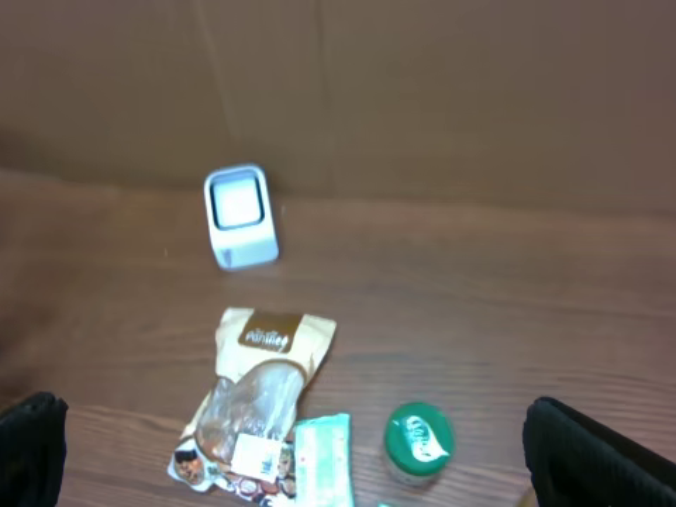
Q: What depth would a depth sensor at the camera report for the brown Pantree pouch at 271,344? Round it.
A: 56 centimeters
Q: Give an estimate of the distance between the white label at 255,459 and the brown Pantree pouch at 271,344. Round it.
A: 13 centimeters
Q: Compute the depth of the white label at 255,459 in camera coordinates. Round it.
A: 48 centimeters
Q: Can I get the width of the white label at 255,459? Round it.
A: 5 centimeters
